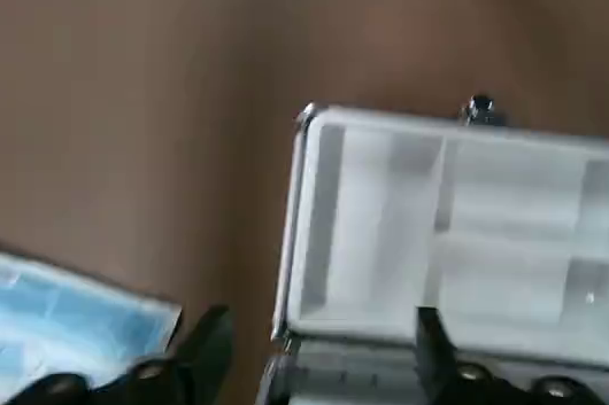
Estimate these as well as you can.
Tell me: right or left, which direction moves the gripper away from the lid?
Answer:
Left
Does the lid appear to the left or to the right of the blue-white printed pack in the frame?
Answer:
Right
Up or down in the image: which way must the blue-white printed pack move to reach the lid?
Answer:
Up
